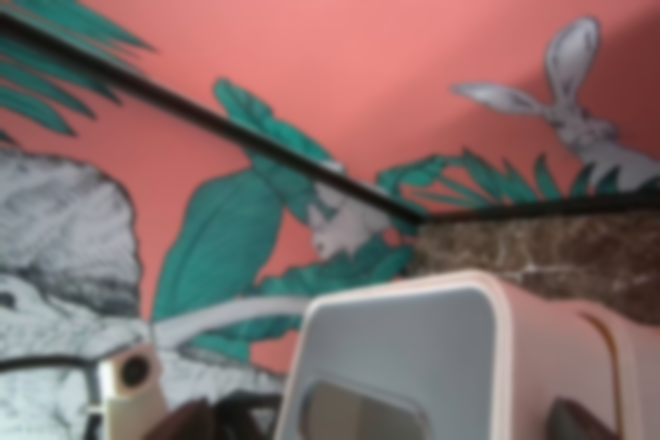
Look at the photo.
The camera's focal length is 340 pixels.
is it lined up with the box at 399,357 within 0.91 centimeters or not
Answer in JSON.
{"value": false}
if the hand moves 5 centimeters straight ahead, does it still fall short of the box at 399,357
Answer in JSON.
{"value": false}
